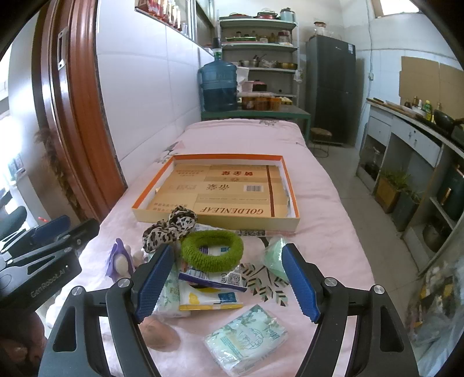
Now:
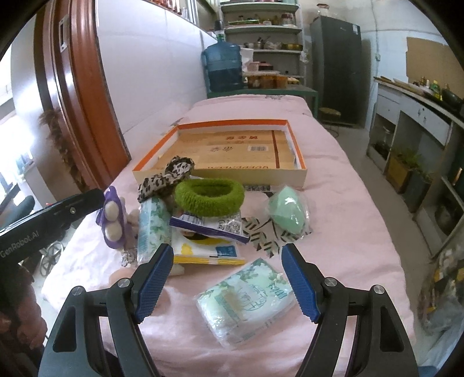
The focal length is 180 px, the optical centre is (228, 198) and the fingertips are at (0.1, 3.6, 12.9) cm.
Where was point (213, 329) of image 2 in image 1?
[221, 363]
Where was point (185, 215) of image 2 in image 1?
[192, 270]
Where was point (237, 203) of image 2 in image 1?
[237, 259]
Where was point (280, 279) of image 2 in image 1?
[274, 323]
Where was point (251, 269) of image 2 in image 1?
[250, 315]
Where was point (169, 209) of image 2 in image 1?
[174, 259]
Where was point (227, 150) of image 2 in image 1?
[223, 188]
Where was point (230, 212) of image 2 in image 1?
[232, 268]
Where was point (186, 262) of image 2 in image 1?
[194, 309]
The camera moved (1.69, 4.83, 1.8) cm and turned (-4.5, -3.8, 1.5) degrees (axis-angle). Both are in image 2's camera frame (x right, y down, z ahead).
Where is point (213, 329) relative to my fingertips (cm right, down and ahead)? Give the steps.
Same point in image 1: (221, 363)
Lens distortion: significant, but it mostly cancels in the depth
Corrected for the turn = (221, 363) rotated by (4.5, 3.8, -1.5) degrees = (237, 339)
Parallax in x = 237 − 213 = 24 px
Pixels from centre = 237 − 228 = 9 px
Depth = (focal length × move right − pixels from centre × move ahead) ÷ parallax = (180 × 1.69 − 9 × 1.8) ÷ 24 = (304.2 − 16.2) ÷ 24 = 288 ÷ 24 = 12.0 cm
Right of the camera ≈ -1.3 cm
Down from the camera ≈ 10.9 cm
Offset = (right, down, depth) − fingertips = (-1.3, 10.9, 12.0) − (0.1, 3.6, 12.9) = (-1.4, 7.3, -0.9) cm
Is that point where the fingertips would close? no
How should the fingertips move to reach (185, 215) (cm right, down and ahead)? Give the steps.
Same point in image 1: (192, 270)
Lens distortion: too large to triangulate
Estimated depth ≈ 17.3 cm
Right of the camera ≈ -4.3 cm
Down from the camera ≈ 1.7 cm
Offset = (right, down, depth) − fingertips = (-4.3, 1.7, 17.3) − (0.1, 3.6, 12.9) = (-4.4, -1.9, 4.4) cm
Is that point where the fingertips would close? no
